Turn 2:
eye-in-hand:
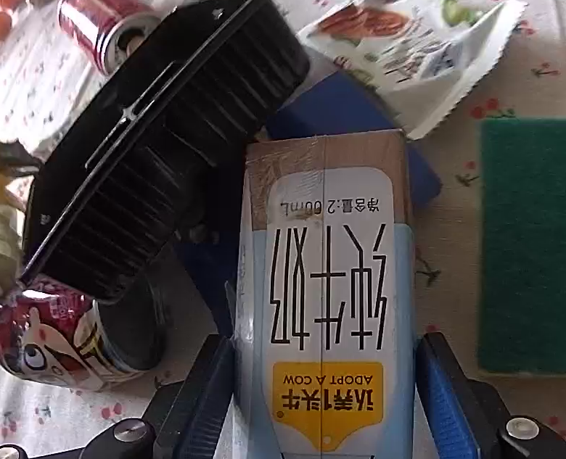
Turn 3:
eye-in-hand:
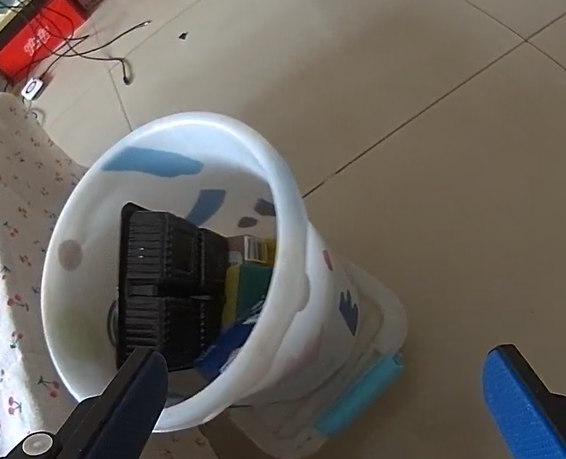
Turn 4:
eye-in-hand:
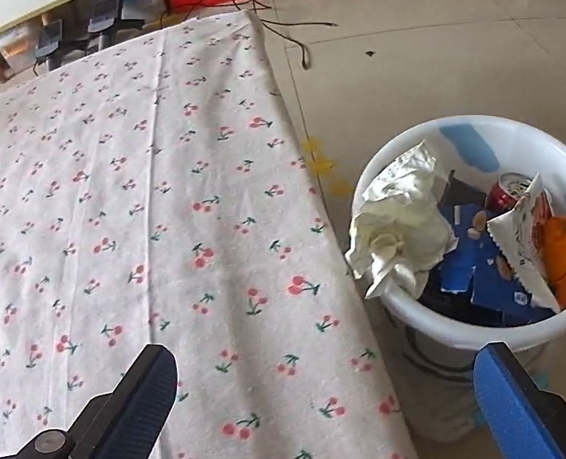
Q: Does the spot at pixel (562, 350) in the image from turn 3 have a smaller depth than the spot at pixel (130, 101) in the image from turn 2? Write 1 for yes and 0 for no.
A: 0
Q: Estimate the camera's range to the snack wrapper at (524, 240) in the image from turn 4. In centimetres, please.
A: Roughly 27 cm
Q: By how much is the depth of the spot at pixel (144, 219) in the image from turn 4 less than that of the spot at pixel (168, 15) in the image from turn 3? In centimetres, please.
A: 60 cm
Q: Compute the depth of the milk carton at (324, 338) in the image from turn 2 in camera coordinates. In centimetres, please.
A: Roughly 11 cm
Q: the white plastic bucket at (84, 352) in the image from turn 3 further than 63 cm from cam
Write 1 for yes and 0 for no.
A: 0
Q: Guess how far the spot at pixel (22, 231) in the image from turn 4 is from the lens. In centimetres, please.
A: Roughly 32 cm
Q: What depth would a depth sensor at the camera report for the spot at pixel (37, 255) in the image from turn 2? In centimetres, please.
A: Roughly 12 cm
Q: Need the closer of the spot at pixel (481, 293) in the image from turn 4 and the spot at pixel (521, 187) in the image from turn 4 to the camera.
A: The spot at pixel (481, 293) in the image from turn 4
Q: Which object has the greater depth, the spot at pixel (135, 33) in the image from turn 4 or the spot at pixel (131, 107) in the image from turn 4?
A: The spot at pixel (135, 33) in the image from turn 4
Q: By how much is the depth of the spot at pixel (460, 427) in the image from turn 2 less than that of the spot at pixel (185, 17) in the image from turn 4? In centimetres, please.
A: 107 cm
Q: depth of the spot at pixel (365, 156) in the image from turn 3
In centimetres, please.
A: Roughly 57 cm
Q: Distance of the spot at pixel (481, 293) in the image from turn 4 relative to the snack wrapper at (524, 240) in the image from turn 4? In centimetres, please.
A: Roughly 5 cm
